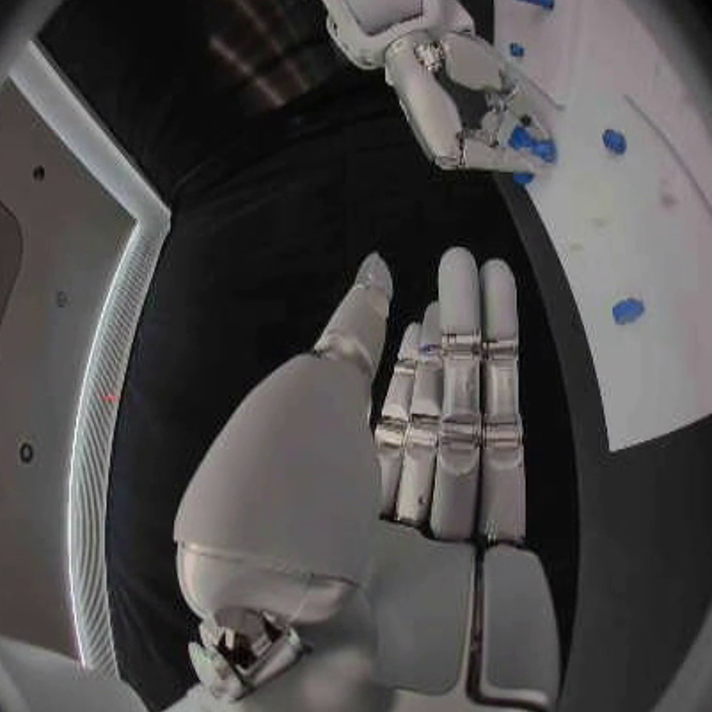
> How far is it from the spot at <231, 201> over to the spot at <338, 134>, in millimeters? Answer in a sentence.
From the spot at <231, 201> to the spot at <338, 134> it is 657 mm.
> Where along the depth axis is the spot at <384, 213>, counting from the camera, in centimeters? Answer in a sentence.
Looking through the camera, the spot at <384, 213> is about 85.7 cm away.
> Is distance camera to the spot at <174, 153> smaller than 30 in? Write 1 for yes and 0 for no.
0
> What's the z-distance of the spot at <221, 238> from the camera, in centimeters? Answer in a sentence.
The z-distance from the camera to the spot at <221, 238> is 107.5 cm.
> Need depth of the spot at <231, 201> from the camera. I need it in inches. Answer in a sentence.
Looking through the camera, the spot at <231, 201> is about 46.2 in away.
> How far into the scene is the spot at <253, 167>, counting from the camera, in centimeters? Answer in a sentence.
The camera sees the spot at <253, 167> at a depth of 123.9 cm.
